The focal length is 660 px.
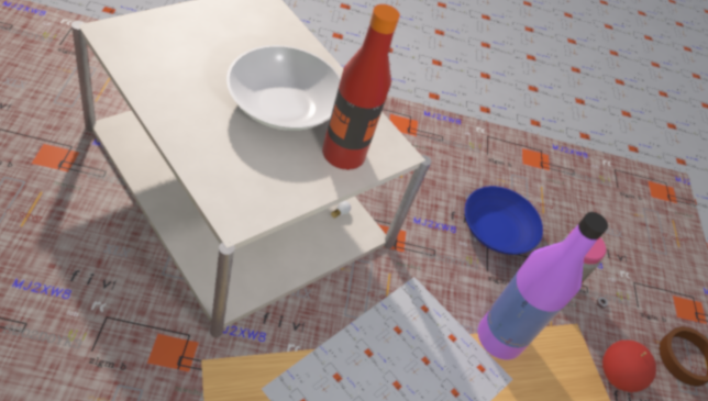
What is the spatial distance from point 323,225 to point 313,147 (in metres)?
0.203

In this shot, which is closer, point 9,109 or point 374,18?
point 374,18

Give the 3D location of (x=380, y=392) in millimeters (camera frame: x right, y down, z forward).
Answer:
(37, 263, 913)

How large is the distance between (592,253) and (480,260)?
0.179m

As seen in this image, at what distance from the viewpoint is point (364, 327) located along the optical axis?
3.178 ft

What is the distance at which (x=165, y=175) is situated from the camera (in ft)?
3.431

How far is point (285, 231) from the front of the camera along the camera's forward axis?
3.376 ft

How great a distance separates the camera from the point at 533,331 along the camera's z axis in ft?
3.001

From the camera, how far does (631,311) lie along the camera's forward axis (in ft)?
3.580

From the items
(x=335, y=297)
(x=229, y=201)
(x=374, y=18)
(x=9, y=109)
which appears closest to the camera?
(x=374, y=18)

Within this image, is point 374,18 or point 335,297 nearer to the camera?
point 374,18

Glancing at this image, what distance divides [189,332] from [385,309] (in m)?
0.283

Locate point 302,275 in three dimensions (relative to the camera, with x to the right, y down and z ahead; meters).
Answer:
(-0.076, 0.111, 0.988)

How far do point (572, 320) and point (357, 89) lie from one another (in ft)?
1.822

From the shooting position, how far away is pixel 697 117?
256.6 centimetres

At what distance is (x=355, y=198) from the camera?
43.25 inches

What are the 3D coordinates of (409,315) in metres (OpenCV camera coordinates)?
(0.083, 0.173, 0.997)

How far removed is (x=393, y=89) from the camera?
227.4 cm

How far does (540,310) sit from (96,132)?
0.732 m

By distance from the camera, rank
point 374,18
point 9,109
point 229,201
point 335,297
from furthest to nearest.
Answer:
point 9,109, point 335,297, point 229,201, point 374,18

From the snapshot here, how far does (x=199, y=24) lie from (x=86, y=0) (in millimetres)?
1459

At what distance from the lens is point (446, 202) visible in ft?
3.779

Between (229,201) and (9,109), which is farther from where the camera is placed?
(9,109)
